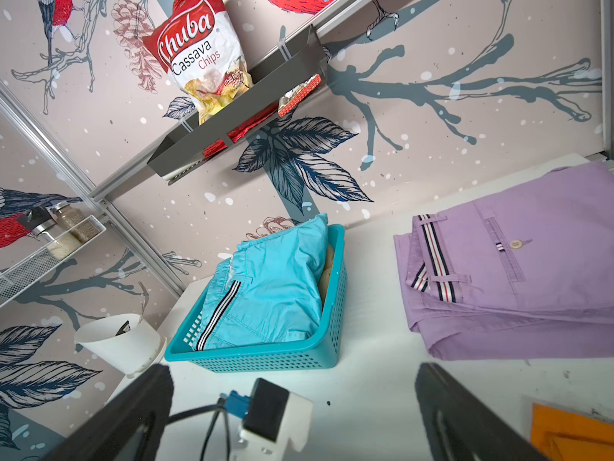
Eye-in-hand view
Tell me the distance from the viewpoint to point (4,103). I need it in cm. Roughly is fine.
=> 64 cm.
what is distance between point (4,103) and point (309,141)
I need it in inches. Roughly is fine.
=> They're about 33 in apart.
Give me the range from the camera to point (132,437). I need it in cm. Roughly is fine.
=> That's 7 cm.
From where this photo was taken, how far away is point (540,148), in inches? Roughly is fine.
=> Point (540,148) sits about 21 in away.
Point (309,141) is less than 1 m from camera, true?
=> Yes.
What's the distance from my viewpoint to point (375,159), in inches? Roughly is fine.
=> That's 25 in.
